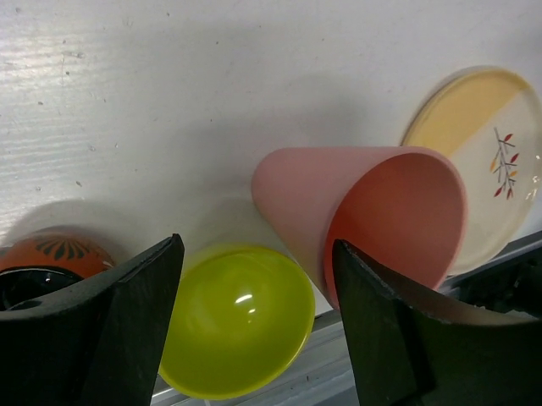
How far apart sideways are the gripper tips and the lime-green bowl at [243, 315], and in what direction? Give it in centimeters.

1.5 cm to the left

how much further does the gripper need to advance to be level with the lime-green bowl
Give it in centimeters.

1.9 cm

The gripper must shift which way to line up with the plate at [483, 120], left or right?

Right

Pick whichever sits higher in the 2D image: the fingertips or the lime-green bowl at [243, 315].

The fingertips

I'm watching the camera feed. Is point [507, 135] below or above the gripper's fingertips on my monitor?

Above

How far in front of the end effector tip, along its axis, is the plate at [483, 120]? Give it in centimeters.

19.2 cm

